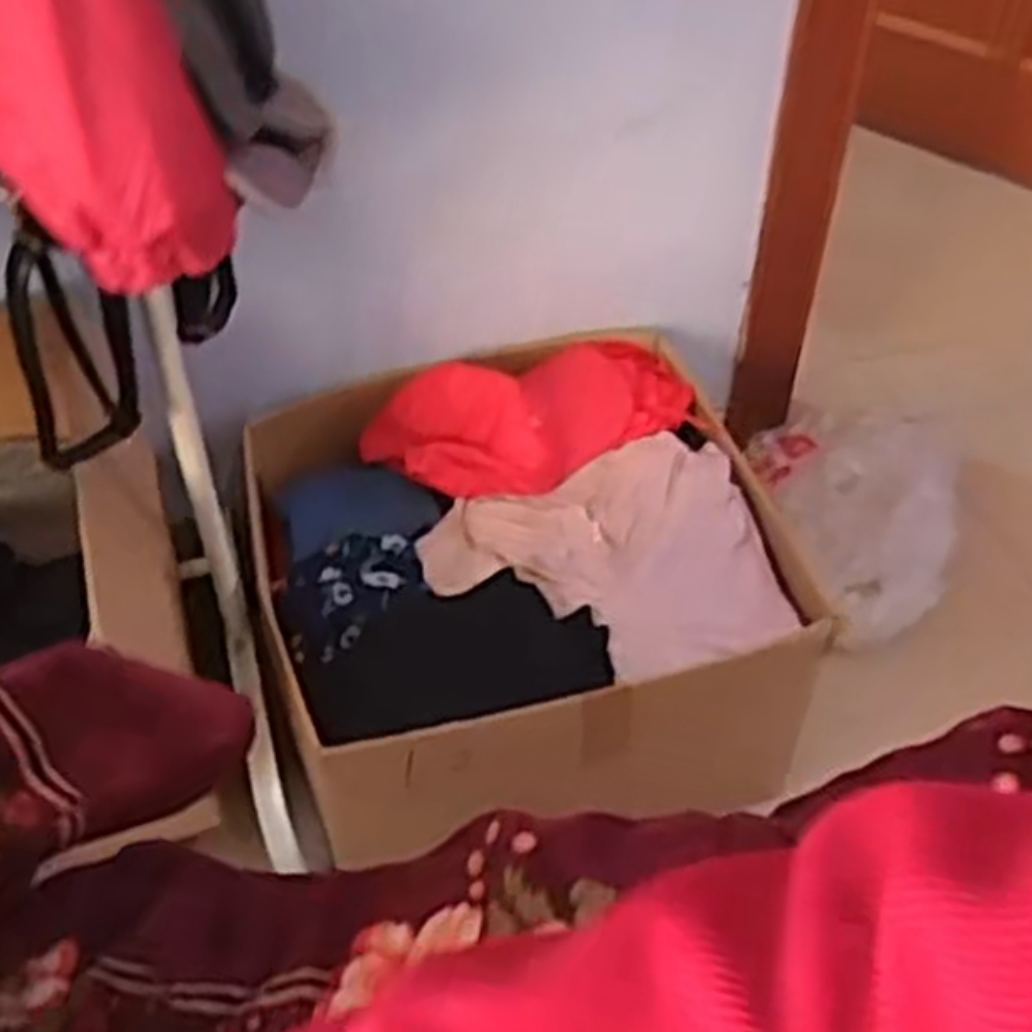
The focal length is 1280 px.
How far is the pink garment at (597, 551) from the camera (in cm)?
122.4
